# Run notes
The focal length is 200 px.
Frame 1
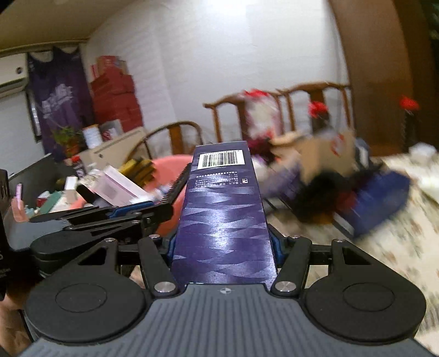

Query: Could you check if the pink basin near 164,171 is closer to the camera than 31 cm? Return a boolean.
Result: false
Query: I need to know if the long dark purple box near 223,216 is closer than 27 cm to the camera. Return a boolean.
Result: true
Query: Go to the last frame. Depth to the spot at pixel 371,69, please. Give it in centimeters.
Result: 85.1 cm or so.
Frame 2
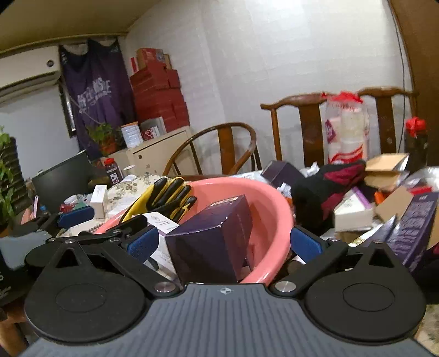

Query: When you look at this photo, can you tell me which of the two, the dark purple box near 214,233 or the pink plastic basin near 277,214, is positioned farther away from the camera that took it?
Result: The pink plastic basin is deeper.
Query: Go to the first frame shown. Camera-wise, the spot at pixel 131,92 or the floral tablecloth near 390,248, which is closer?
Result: The floral tablecloth near 390,248 is closer.
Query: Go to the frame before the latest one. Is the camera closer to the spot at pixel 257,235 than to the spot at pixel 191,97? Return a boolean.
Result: true
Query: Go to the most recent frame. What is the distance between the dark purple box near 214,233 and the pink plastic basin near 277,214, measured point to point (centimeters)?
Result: Straight line: 13.3 cm.
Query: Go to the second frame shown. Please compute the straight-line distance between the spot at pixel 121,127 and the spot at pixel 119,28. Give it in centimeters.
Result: My estimate is 129.2 cm.
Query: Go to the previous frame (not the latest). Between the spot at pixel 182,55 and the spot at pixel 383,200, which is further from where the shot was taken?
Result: I think the spot at pixel 182,55.
